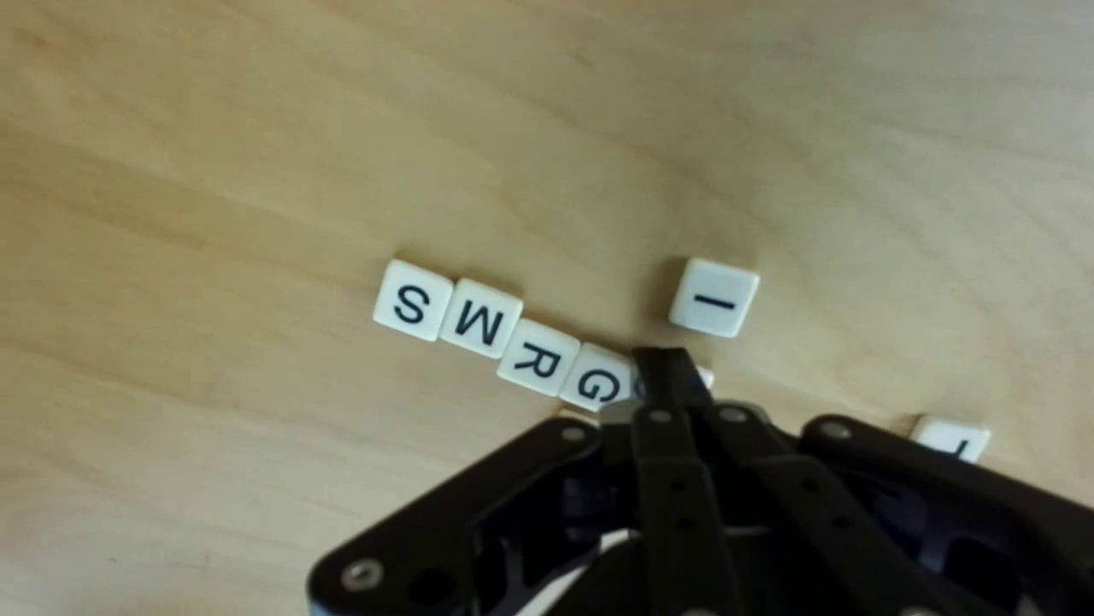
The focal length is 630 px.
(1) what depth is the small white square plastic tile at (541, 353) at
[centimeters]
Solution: 17.3 cm
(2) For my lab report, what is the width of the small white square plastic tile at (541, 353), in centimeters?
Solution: 1.8 cm
